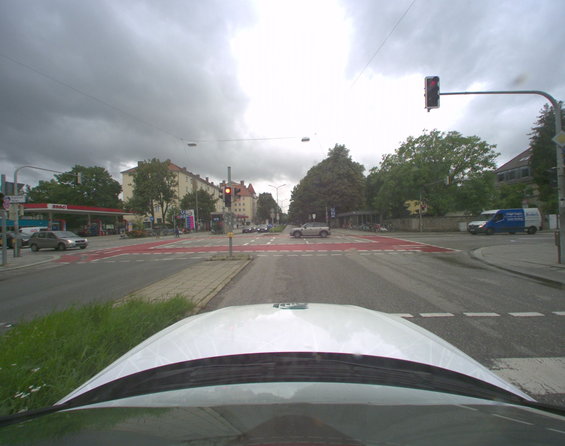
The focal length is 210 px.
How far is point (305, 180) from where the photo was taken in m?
53.3

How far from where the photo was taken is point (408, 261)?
26.4 feet

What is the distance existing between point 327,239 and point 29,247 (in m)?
23.8

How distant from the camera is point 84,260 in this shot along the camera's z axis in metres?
11.4

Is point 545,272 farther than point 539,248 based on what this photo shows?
No

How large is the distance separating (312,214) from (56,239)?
1587 inches

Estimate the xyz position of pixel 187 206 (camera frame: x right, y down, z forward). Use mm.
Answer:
(-23456, -3962, 53684)

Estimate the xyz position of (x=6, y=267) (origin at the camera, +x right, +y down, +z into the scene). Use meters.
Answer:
(-11.41, 1.84, 9.18)

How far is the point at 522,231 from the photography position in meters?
19.3

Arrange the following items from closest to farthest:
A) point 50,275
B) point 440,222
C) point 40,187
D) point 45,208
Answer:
point 50,275 < point 440,222 < point 45,208 < point 40,187

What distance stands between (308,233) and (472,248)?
12.9 metres

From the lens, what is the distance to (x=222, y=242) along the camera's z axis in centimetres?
1912

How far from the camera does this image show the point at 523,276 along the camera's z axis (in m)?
5.66

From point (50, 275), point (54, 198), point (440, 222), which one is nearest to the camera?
point (50, 275)

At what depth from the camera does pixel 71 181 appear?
55.8 meters

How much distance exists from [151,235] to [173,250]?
72.3 ft

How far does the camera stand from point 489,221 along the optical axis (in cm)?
1964

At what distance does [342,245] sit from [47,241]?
72.2 ft

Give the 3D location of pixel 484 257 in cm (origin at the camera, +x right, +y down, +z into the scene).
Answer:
(800, 137, 829)

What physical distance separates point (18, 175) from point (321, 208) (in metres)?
40.5

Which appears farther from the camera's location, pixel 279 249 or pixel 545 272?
pixel 279 249

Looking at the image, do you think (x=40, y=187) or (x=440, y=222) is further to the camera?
(x=40, y=187)

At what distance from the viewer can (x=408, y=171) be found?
24.3m
